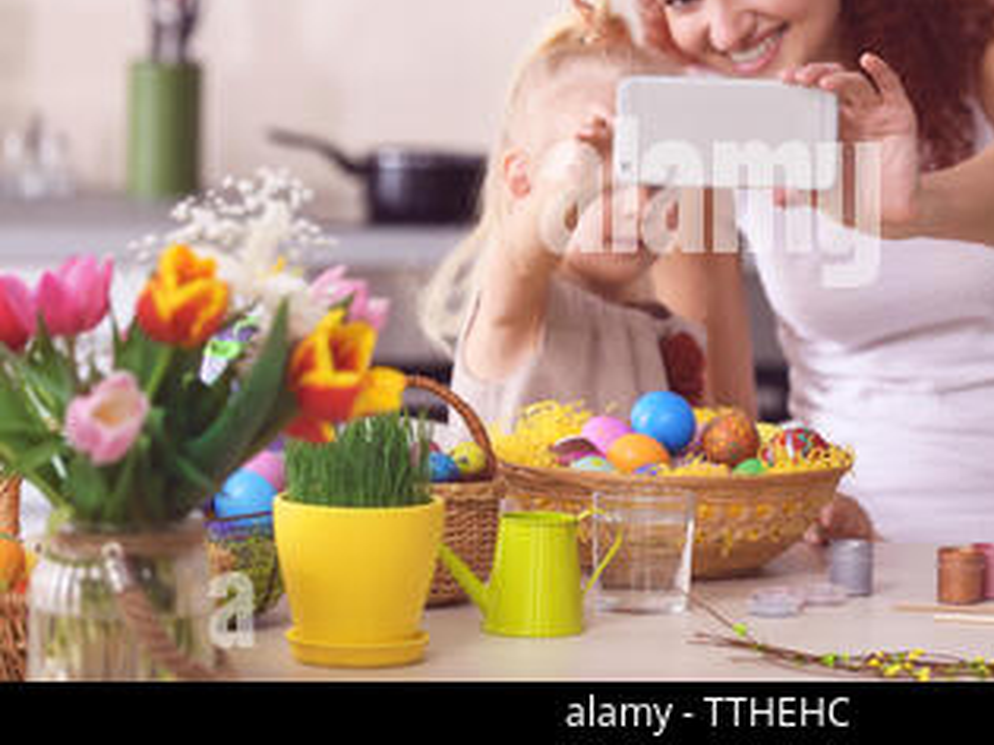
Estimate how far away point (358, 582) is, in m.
2.178
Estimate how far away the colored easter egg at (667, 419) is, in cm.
245.9
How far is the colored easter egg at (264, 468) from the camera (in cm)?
237.3
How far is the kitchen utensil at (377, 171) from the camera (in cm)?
395.5
